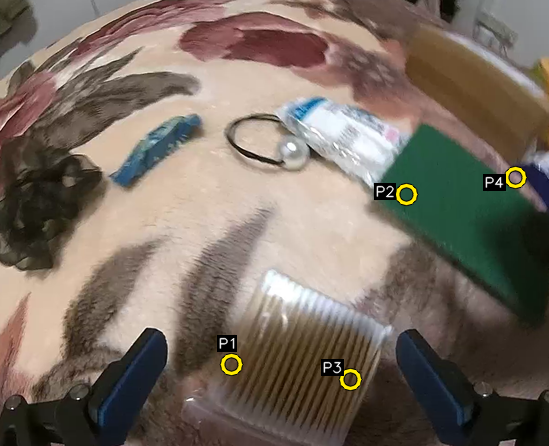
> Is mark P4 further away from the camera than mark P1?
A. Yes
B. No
A
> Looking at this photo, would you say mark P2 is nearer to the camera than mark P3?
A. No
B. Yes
A
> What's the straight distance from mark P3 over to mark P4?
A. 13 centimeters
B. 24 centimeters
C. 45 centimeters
B
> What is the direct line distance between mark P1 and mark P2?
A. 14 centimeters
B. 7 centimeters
A
